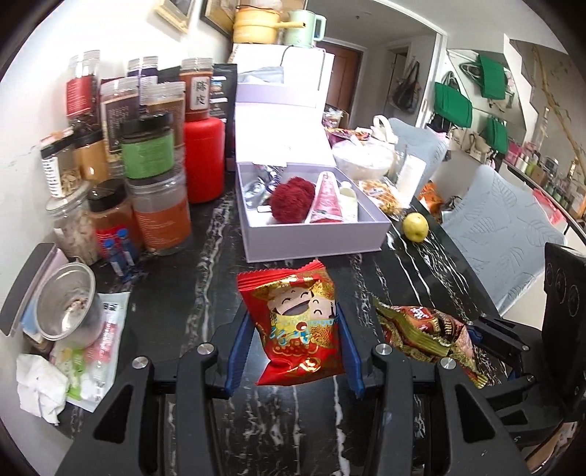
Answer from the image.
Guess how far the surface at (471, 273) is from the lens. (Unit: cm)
35.9 centimetres, roughly.

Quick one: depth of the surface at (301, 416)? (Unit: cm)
Roughly 16.2 centimetres.

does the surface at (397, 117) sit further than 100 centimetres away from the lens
Yes.

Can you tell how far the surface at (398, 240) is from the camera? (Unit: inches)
It's 15.7 inches away.

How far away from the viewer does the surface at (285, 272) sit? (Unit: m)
Maybe 0.111 metres.

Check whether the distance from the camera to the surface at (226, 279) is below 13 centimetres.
No.

